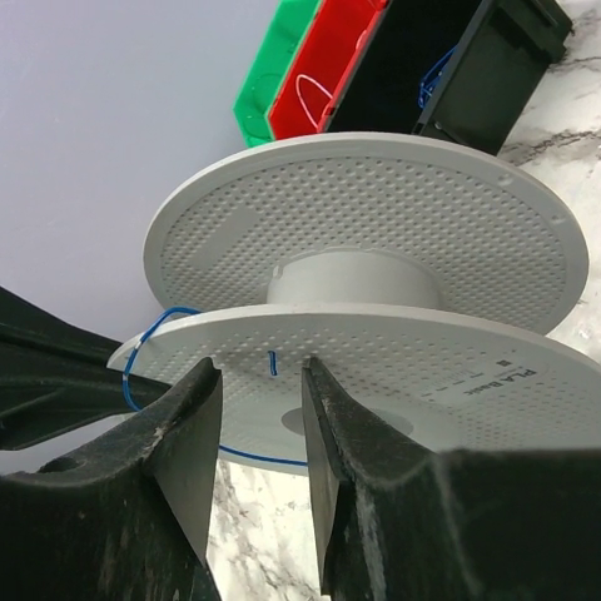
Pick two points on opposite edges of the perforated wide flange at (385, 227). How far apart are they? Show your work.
Physical span ≈ 15.0 cm
Opposite edges: (158, 213), (584, 240)
Span in the image = sqrt((584 - 158)^2 + (240 - 213)^2) = 427 px
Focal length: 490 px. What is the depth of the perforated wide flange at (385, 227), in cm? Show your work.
Depth = focal length * physical span / span in the image = 490 * 15.0 / 427 = 17.2 cm
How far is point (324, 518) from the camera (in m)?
0.084
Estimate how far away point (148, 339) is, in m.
0.151
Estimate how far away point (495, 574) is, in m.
0.029
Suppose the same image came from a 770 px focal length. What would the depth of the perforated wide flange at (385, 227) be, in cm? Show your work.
Depth = focal length * physical span / span in the image = 770 * 15.0 / 427 = 27.0 cm
